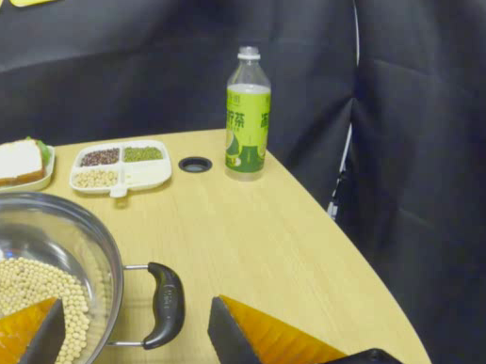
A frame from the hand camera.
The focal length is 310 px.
need distance the bottle at column 248, row 115 to the point at column 70, row 43
Use cm. No need to be exact. Just the number.
Answer: 47
The point at column 70, row 43 is how far from the camera, in cm? No need to be exact. Just the number.
Answer: 54
The point at column 255, row 17 to the point at column 156, row 232, how far, in cm? No need to be exact. Just the number.
Answer: 65
Please determine whether the point at column 352, row 147 is closer to the camera than the bottle at column 248, row 115. Write 1 for yes and 0 for no.
Answer: 0
Let me know the depth of the point at column 125, row 217. Use cm. No need to be exact. Just the number.
Answer: 36
